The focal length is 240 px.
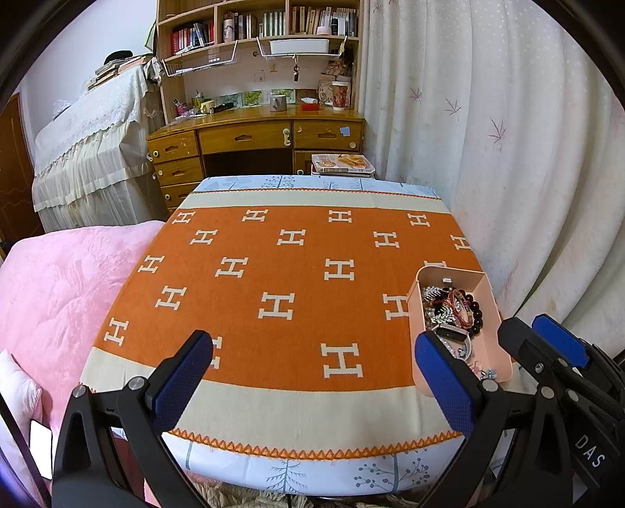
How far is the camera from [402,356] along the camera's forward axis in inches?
10.66

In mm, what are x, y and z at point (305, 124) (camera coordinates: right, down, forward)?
(-27, -667, 1006)

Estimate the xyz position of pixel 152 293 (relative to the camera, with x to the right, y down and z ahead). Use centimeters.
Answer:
(-26.3, 4.7, 33.4)

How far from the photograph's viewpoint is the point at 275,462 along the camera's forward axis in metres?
0.18

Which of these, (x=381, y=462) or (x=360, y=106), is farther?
(x=360, y=106)

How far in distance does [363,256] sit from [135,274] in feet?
1.38

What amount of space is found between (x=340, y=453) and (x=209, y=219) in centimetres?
47.5

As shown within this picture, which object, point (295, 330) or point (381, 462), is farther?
point (295, 330)

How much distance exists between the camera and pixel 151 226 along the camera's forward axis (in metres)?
0.68

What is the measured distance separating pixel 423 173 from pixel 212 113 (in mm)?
1278

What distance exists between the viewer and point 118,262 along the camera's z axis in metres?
0.56

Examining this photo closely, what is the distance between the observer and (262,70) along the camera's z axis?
3.814 feet

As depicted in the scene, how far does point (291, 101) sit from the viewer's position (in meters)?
1.32

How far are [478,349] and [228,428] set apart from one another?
0.34m

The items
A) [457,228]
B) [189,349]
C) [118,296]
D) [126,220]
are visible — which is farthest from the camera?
[126,220]

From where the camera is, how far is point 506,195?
305mm

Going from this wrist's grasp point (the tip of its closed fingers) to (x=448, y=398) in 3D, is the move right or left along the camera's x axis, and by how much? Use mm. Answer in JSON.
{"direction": "right", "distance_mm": 51}

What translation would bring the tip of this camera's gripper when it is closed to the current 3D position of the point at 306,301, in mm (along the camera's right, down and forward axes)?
(-6, 16, 202)

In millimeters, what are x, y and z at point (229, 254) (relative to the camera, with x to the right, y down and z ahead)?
(-142, -18, 398)

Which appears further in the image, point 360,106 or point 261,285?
point 360,106

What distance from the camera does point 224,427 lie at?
0.681 feet

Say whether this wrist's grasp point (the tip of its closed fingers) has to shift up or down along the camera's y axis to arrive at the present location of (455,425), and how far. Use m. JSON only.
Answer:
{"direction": "down", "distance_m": 0.022}

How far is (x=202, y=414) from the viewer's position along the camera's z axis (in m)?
0.21

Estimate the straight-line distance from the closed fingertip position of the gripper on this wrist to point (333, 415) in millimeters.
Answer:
160

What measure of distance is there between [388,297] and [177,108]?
1.68 m

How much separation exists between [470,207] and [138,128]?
160.6 centimetres

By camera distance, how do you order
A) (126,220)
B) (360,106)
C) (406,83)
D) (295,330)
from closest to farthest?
(295,330) < (406,83) < (360,106) < (126,220)
